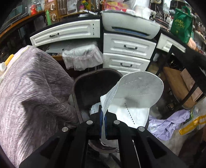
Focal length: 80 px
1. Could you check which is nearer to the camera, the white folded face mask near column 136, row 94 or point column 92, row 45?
white folded face mask near column 136, row 94
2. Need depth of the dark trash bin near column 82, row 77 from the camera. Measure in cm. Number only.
31.6
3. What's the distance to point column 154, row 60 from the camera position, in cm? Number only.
81.7
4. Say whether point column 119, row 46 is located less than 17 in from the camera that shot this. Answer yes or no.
No
